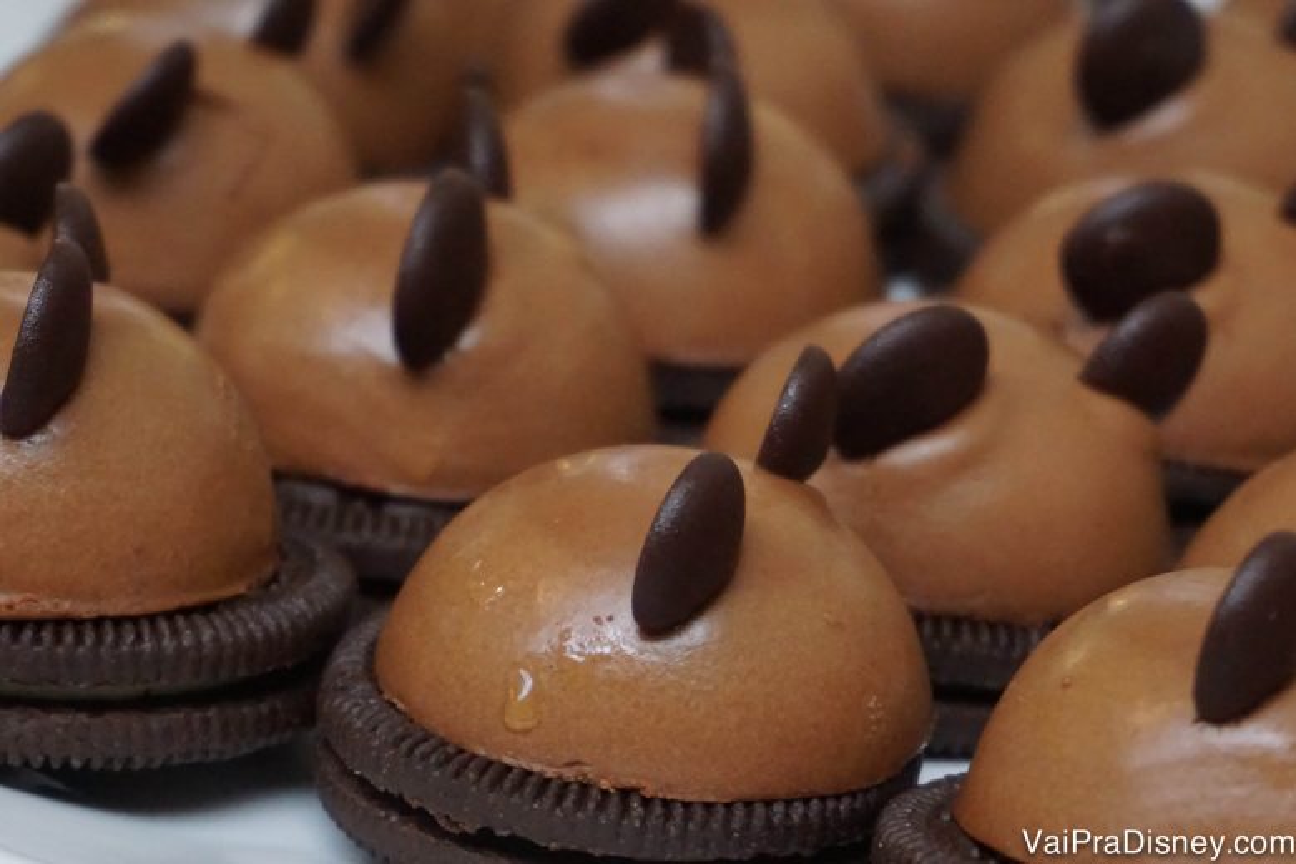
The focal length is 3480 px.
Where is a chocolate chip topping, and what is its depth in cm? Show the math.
Location: (441, 270)
Edge pixels: (417, 371), (464, 173)
Size in pixels = √((464 − 417)² + (371 − 173)²) = 204 px
Real size ≈ 1.8 cm
Distance from the camera = focal length × real size ÷ size in pixels = 3480 × 1.8 ÷ 204 = 30.7 cm
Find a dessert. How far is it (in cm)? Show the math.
Location: (630, 670)
Edge pixels: (326, 730), (909, 620)
Size in pixels = √((909 − 326)² + (730 − 620)²) = 593 px
Real size ≈ 4.5 cm
Distance from the camera = focal length × real size ÷ size in pixels = 3480 × 4.5 ÷ 593 = 26.4 cm
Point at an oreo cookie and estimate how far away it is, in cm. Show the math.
Location: (539, 808)
Edge pixels: (324, 763), (863, 853)
Size in pixels = √((863 − 324)² + (853 − 763)²) = 546 px
Real size ≈ 4.1 cm
Distance from the camera = focal length × real size ÷ size in pixels = 3480 × 4.1 ÷ 546 = 26.1 cm
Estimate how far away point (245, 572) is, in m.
0.287
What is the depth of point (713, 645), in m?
0.259
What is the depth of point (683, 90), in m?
0.374
